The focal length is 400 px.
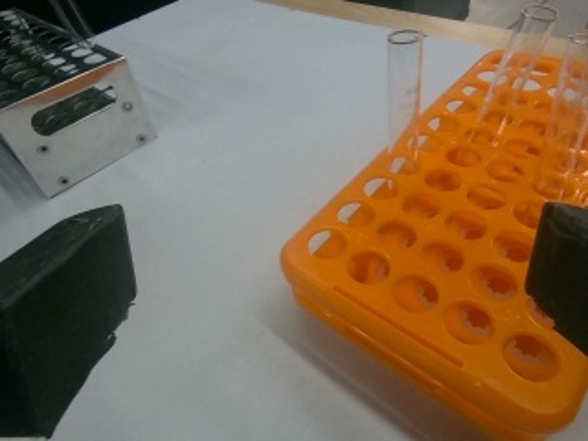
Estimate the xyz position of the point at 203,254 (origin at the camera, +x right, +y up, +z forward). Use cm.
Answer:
(-5.7, -2.2, 25.4)

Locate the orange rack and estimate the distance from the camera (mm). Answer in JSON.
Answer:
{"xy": [500, 276], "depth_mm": 162}

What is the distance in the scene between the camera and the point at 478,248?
17.0 centimetres

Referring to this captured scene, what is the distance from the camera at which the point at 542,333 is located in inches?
5.56

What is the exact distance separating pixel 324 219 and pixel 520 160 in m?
0.108

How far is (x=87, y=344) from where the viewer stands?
7.0cm

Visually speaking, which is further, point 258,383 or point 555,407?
point 258,383

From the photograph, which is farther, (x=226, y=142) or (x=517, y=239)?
(x=226, y=142)

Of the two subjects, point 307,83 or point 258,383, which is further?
point 307,83

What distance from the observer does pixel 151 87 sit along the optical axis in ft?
1.397

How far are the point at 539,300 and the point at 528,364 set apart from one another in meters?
0.076

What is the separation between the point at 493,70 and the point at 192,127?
247mm

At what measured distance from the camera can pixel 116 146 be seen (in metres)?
0.331

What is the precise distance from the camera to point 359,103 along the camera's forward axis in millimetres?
354

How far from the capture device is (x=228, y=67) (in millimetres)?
436

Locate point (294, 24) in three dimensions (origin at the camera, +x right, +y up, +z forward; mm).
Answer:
(1, 246, 500)

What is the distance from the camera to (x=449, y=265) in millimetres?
172

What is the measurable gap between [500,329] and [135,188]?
10.45 inches
